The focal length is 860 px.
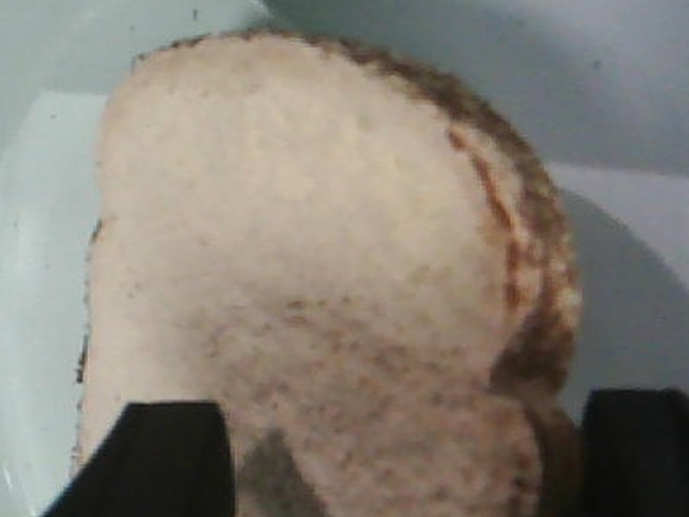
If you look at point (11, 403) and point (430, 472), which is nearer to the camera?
point (430, 472)

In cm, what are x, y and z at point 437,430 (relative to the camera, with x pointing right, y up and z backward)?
(1.1, -2.1, -10.6)

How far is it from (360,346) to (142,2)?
114 millimetres

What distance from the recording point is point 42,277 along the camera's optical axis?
245mm

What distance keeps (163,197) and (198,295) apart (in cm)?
1.8

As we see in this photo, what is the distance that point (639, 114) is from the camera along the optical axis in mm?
128

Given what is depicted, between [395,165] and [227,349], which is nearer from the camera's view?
[395,165]

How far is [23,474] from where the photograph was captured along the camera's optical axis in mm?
254

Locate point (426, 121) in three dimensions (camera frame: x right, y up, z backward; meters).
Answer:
(0.010, 0.017, -0.104)

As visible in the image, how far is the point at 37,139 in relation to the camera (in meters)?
0.240

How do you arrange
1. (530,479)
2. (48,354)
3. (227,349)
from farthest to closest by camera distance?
(48,354)
(227,349)
(530,479)

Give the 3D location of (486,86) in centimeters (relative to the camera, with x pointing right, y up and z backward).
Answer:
(2.4, 2.9, -14.4)

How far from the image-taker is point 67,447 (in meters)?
0.242

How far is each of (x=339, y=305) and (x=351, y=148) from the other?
0.069ft

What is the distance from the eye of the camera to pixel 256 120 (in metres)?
0.124

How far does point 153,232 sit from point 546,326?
2.81 inches

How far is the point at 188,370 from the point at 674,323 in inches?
2.96

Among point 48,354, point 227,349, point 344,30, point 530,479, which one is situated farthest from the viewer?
point 48,354

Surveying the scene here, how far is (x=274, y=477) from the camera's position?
0.127 m

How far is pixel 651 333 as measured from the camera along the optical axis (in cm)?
13.0

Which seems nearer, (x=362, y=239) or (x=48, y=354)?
(x=362, y=239)

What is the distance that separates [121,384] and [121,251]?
0.023m

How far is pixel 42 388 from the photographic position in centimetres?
24.9
